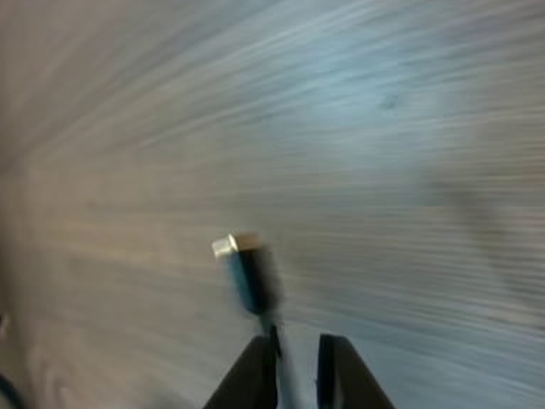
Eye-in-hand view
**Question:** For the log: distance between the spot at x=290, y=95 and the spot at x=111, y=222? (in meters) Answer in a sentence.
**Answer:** The real-world distance between the spot at x=290, y=95 and the spot at x=111, y=222 is approximately 0.265 meters.

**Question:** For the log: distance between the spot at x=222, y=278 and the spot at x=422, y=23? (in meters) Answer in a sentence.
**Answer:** The real-world distance between the spot at x=222, y=278 and the spot at x=422, y=23 is approximately 0.205 meters.

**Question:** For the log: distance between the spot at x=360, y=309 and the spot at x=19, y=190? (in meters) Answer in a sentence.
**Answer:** The real-world distance between the spot at x=360, y=309 and the spot at x=19, y=190 is approximately 0.582 meters.

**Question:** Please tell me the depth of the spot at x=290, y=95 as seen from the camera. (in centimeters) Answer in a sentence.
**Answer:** Seen from the camera, the spot at x=290, y=95 lies at a depth of 22.6 centimeters.

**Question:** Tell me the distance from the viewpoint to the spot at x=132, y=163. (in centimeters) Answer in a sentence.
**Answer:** The depth of the spot at x=132, y=163 is 37.1 centimeters.

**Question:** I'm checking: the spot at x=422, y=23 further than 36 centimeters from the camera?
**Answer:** no

